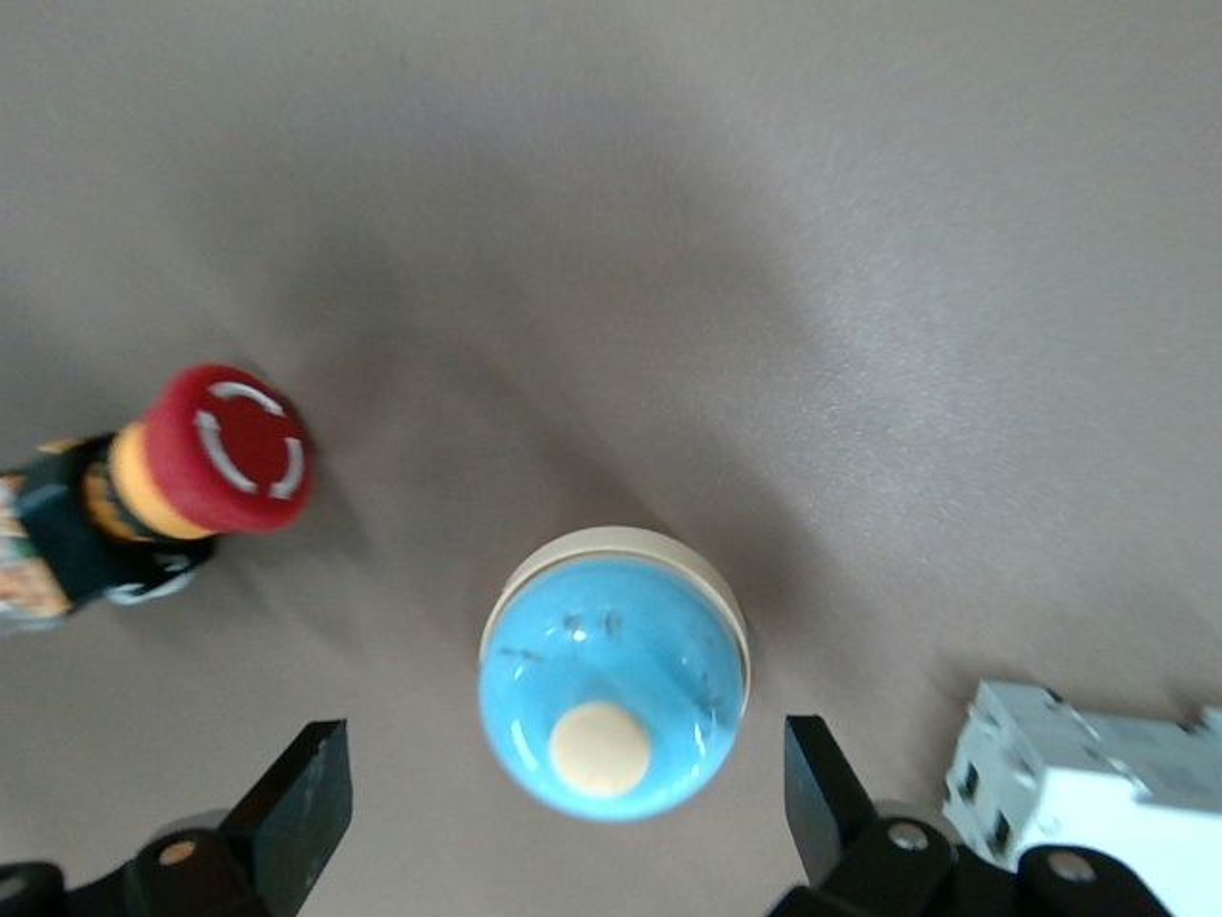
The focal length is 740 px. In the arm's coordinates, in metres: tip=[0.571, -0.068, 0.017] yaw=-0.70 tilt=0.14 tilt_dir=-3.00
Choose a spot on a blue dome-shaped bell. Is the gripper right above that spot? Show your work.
Blue dome-shaped bell: at (611, 667)
Going straight down, the gripper lands at: (566, 730)
Offset right in the picture ≈ 0.011 m
Offset up in the picture ≈ 0.024 m
Picture right, in the arm's axes = (cos(yaw), sin(yaw)) = (cos(-0.70), sin(-0.70)) = (0.765, -0.644)
Picture up, in the arm's axes = (-sin(yaw), cos(yaw)) = (0.644, 0.765)
Move = offset right × picture right + offset up × picture up = 0.011 × (0.765, -0.644) + 0.024 × (0.644, 0.765) = (0.024, 0.011) m
Goal = tip + move = (0.571, -0.068) + (0.024, 0.011) = (0.595, -0.057) m
Length of the move = √(0.024² + 0.011²) = 0.026 m
Lined up (within 0.02 m)? 0.026 ≥ 0.02, so no
